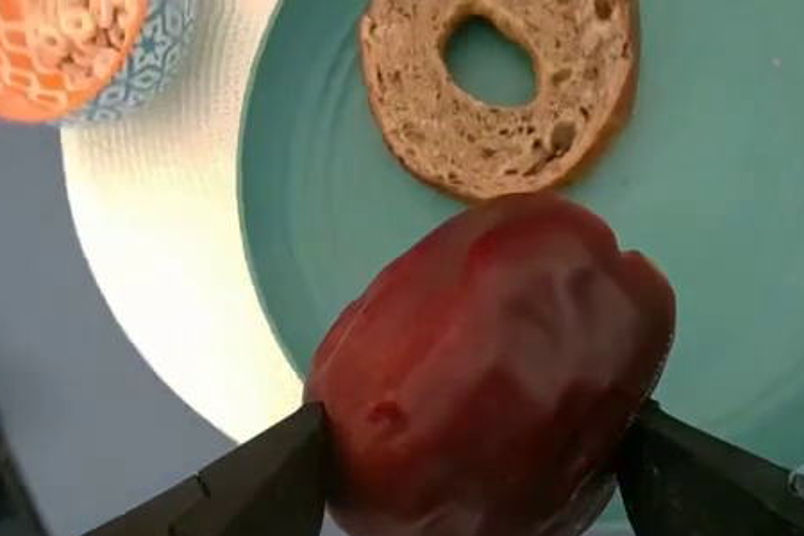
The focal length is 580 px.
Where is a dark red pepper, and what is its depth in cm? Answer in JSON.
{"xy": [492, 386], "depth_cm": 8.9}
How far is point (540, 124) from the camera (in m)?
0.202
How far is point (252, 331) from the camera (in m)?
0.280
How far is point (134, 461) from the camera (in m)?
0.309
